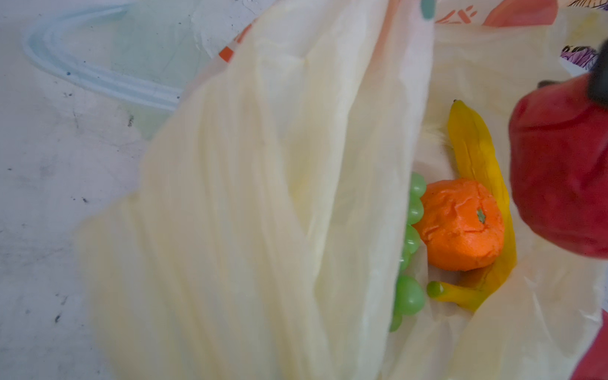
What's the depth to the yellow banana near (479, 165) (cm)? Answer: 22.1 centimeters
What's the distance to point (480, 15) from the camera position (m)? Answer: 0.168 meters
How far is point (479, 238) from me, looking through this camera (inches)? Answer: 6.7 inches
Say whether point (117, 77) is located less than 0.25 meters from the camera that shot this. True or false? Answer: True
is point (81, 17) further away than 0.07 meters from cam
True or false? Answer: True
